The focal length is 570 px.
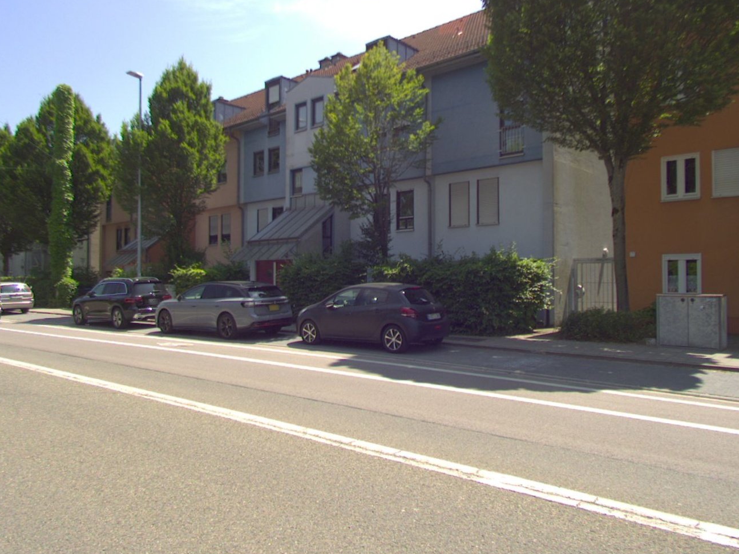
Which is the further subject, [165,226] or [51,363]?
[165,226]

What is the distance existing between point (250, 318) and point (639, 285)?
11.1 metres

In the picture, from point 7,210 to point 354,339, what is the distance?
25.7m

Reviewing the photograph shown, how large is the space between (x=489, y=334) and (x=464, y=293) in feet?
3.90

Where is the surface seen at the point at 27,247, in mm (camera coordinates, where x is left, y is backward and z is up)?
(22682, -37079, 1897)

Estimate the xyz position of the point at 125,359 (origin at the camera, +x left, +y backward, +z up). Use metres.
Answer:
(4.57, -10.56, -1.50)

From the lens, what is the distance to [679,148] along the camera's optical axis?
52.6 ft

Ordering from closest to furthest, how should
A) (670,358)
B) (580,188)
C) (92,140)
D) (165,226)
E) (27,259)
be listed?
(670,358), (580,188), (165,226), (92,140), (27,259)

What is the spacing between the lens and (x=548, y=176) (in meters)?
17.5

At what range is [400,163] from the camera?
18.3 m

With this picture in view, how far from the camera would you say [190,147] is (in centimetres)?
2430

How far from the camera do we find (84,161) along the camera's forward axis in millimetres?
30956

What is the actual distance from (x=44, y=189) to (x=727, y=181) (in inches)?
1219

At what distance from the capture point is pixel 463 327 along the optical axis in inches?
606

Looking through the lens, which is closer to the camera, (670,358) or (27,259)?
(670,358)

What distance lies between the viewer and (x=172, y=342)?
597 inches

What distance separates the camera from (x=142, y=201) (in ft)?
82.1

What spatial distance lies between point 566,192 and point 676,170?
4.71 m

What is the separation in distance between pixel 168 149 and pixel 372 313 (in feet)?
51.3

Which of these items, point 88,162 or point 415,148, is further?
point 88,162

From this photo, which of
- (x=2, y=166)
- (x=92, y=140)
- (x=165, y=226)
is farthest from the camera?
(x=92, y=140)

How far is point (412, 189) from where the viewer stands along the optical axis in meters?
21.1

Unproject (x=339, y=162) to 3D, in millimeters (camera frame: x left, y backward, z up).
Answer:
(980, -18665, 3665)
